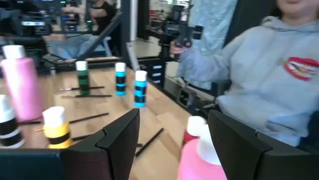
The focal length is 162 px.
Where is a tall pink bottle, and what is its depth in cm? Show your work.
Location: (22, 82)
Endpoints: (11, 45), (34, 119)
Span in the image = √((34 - 11)² + (119 - 45)²) = 77 px
Actual span ≈ 16.5 cm
Depth = focal length · actual span / span in the image = 162 · 16.5 / 77 = 34.7 cm
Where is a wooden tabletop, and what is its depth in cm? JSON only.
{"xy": [164, 117], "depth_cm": 42.5}
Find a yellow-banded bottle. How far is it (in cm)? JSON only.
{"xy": [56, 127], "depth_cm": 24.0}
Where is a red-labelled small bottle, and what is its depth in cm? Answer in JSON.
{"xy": [192, 131], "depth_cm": 25.0}
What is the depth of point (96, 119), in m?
0.393
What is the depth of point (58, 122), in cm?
24.0
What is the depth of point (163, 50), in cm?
90.4
